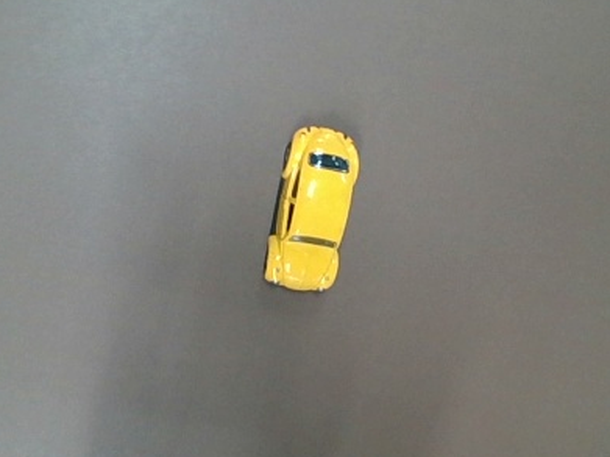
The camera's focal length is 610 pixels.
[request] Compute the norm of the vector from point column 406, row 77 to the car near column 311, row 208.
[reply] 11.2cm.
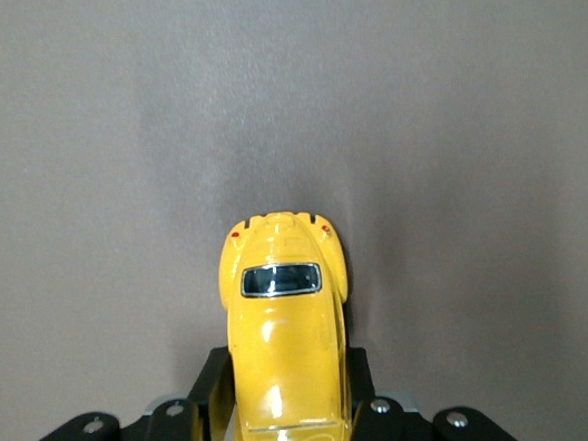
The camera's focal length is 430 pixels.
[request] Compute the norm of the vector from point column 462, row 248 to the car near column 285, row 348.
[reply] 8.2cm.
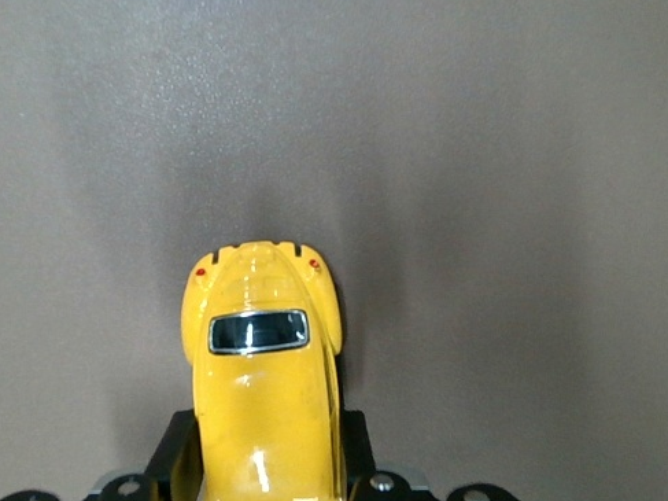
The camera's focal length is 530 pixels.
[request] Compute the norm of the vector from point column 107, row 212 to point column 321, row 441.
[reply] 9.5cm.
